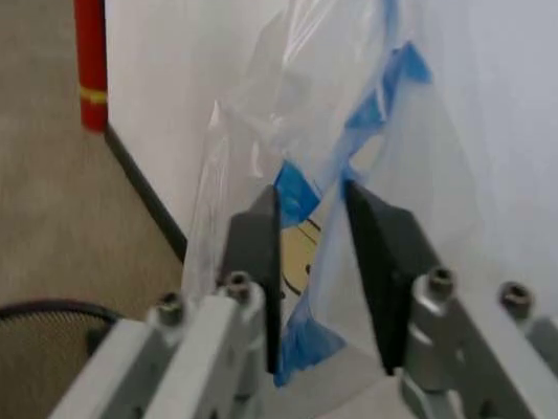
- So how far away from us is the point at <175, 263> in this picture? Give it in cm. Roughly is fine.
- 77 cm
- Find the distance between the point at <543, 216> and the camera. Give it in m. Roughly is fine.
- 0.27 m
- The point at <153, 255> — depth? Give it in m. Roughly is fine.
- 0.76 m
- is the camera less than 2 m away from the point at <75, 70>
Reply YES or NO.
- YES
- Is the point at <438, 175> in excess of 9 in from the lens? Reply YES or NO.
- YES
